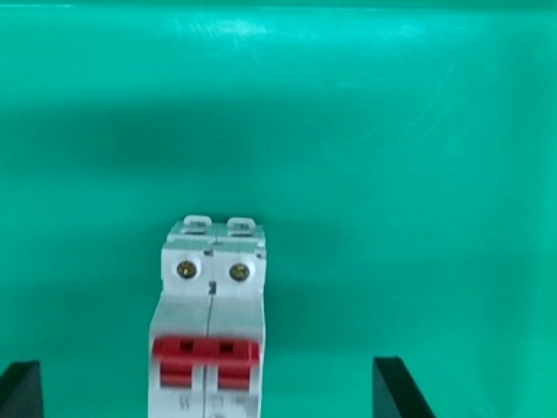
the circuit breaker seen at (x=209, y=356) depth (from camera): 17.1 centimeters
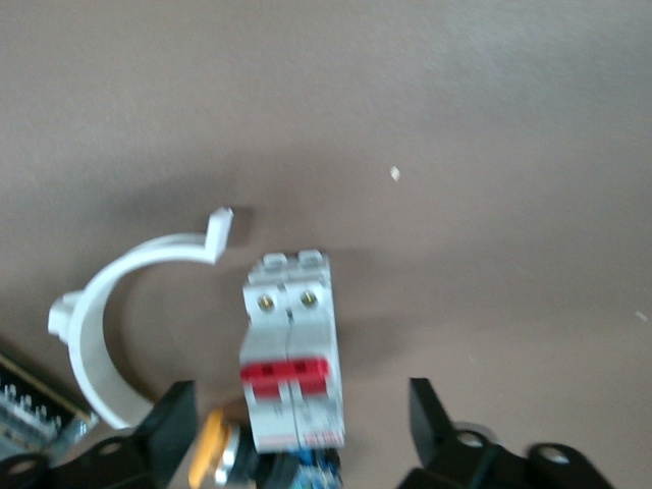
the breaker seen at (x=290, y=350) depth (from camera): 14.7 centimeters
